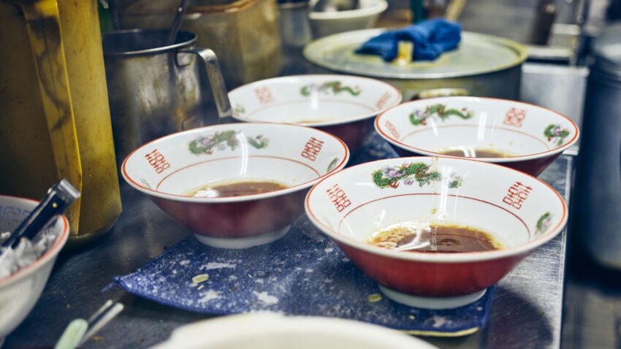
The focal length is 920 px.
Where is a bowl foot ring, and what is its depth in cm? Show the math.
Location: (432, 299)
Edges: (381, 290), (481, 296)
Size in pixels = sqrt((481 - 381)^2 + (296 - 290)^2) = 100 px
Real size ≈ 8.4 cm
Distance from the camera = focal length * real size / size in pixels = 920 * 8.4 / 100 = 77.3 cm
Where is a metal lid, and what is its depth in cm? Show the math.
Location: (444, 66)
Edges: (304, 55), (525, 58)
Size in pixels = sqrt((525 - 304)^2 + (58 - 55)^2) = 221 px
Real size ≈ 30.8 cm
Distance from the camera = focal length * real size / size in pixels = 920 * 30.8 / 221 = 128.2 cm
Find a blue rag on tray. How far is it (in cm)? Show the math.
Location: (292, 280)
Edges: (117, 277), (491, 298)
Size in pixels = sqrt((491 - 117)^2 + (298 - 277)^2) = 375 px
Real size ≈ 33.2 cm
Distance from the camera = focal length * real size / size in pixels = 920 * 33.2 / 375 = 81.5 cm
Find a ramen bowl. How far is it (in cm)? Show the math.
Location: (439, 205)
Edges: (310, 218), (564, 225)
Size in pixels = sqrt((564 - 310)^2 + (225 - 218)^2) = 254 px
Real size ≈ 23.0 cm
Distance from the camera = focal length * real size / size in pixels = 920 * 23.0 / 254 = 83.3 cm
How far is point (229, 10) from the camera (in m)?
1.13
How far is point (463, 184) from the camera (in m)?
0.87
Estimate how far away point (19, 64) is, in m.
0.79
